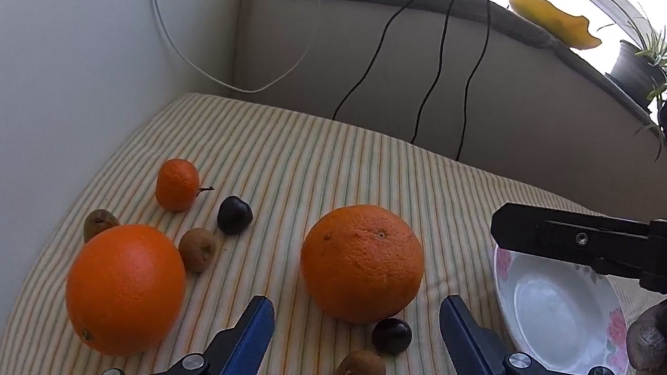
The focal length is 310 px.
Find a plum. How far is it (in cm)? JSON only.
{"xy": [392, 336], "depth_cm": 17.1}
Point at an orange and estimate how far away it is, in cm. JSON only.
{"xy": [126, 288], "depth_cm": 10.5}
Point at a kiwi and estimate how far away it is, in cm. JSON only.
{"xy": [360, 374], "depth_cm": 14.2}
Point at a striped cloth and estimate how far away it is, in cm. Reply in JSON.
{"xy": [315, 169], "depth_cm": 26.7}
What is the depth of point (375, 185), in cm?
27.3
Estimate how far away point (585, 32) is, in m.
0.315
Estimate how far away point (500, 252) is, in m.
0.218
